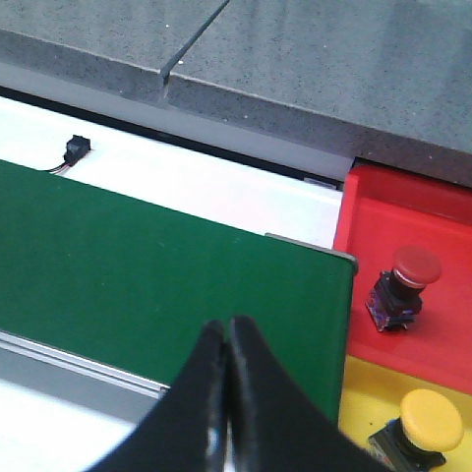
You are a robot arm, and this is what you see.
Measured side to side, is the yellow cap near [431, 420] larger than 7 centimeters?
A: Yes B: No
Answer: B
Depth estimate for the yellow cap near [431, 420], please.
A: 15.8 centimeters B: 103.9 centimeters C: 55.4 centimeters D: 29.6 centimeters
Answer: D
